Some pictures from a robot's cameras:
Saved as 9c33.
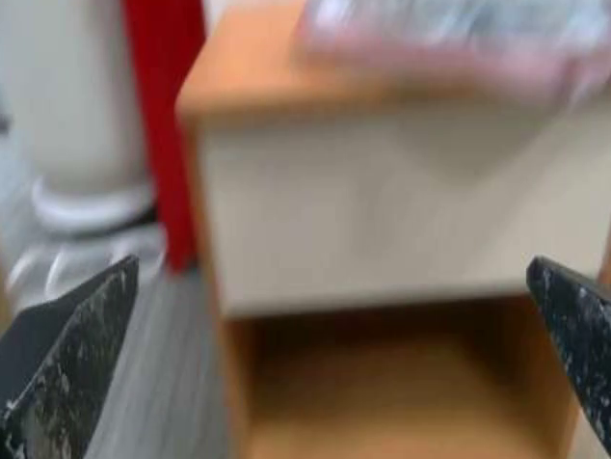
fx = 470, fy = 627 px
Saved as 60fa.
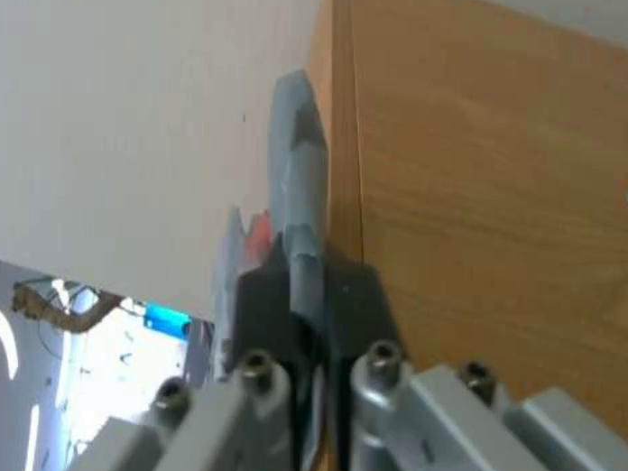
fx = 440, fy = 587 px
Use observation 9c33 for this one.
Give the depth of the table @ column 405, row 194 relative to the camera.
Its depth is about 16.1 in.
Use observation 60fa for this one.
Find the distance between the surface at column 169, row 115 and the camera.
It's 16.9 in away.
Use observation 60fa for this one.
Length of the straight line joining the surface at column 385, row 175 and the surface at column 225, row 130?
The distance is about 10.9 in.
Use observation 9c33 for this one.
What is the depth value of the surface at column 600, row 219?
The camera is 16.7 in from the surface at column 600, row 219.
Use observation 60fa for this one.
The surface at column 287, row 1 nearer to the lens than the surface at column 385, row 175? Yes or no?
no
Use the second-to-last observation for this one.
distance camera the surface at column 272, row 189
I'd say 15.8 in.
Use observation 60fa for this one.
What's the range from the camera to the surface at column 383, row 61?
9.7 in, roughly.
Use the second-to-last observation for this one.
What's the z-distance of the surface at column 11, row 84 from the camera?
Close to 37.7 in.
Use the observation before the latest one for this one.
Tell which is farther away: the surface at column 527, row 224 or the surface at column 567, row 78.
The surface at column 527, row 224, by depth.
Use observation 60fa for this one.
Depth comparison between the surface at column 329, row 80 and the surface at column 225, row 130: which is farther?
Looks like the surface at column 225, row 130.
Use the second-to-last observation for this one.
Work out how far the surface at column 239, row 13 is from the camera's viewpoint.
23.4 in.
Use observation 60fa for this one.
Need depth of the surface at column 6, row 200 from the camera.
It's roughly 19.5 in from the lens.
